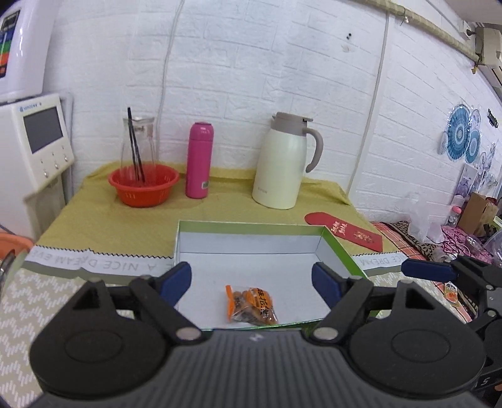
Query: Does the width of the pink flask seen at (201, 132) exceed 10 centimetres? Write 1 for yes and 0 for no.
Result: 0
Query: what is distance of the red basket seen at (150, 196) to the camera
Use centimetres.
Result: Looks like 49.2 centimetres.
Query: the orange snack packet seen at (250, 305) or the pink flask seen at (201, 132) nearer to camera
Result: The orange snack packet, I think.
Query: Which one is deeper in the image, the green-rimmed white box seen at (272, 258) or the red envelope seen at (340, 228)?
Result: Looks like the red envelope.
